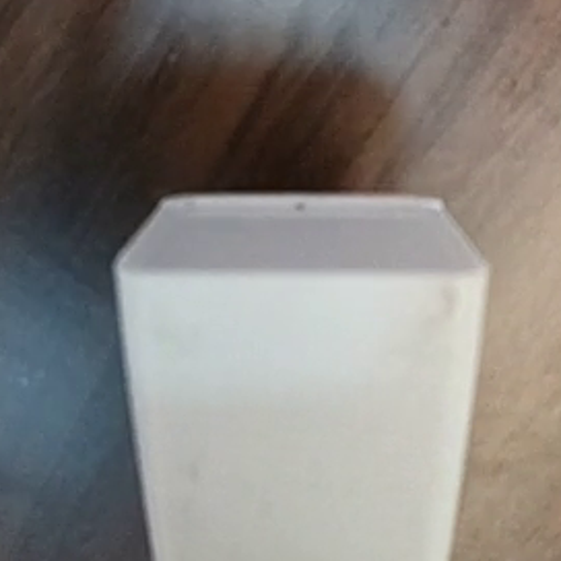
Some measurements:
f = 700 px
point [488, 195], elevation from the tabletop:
0.0 cm.
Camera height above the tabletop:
8.6 cm.
